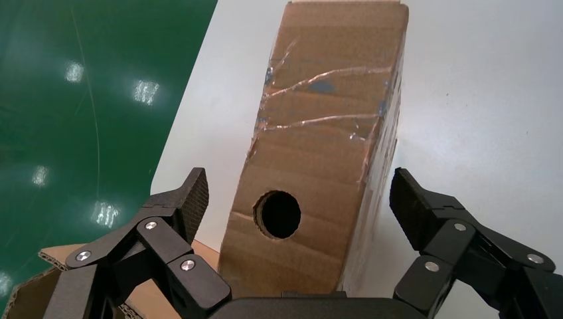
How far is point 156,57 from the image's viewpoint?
468mm

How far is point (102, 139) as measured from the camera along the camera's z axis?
489mm

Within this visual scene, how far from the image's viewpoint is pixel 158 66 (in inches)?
18.37

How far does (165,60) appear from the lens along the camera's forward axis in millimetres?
463

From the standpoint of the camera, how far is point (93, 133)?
495mm
